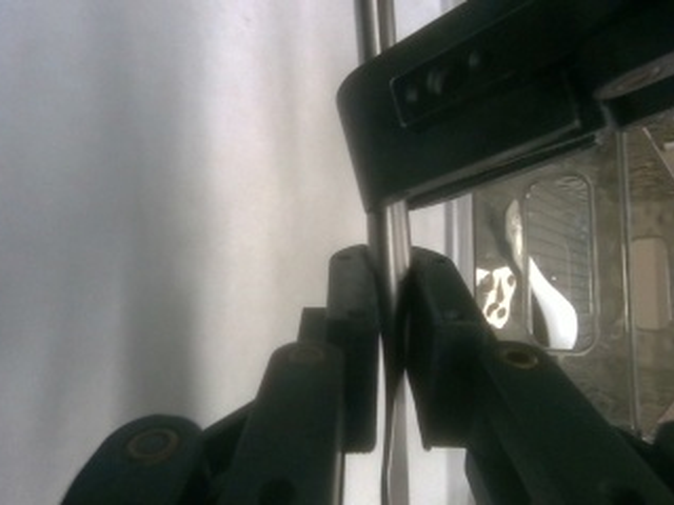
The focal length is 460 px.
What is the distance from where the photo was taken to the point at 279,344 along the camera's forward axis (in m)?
0.147

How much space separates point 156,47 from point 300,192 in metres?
0.061

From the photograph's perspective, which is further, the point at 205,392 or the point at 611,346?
the point at 611,346

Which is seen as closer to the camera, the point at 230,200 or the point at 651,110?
the point at 651,110

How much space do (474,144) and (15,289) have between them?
0.313ft

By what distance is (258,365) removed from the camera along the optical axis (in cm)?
14.1

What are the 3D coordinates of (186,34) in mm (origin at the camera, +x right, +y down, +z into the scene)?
(-42, -62, 129)

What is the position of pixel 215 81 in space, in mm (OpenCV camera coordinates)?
(-36, -51, 136)

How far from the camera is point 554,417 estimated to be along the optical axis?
0.055m

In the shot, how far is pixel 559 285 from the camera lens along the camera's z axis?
0.212 meters

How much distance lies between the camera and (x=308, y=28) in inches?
6.54

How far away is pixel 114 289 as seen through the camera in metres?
0.111

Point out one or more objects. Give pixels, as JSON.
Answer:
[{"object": "thin metal shaft", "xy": [378, 32]}]

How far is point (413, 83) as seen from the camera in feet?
0.191

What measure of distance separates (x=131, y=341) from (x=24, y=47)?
2.76 inches

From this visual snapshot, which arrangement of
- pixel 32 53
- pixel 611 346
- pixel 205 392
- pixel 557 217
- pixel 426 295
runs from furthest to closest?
1. pixel 557 217
2. pixel 611 346
3. pixel 205 392
4. pixel 32 53
5. pixel 426 295

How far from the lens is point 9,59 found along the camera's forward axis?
3.86 inches
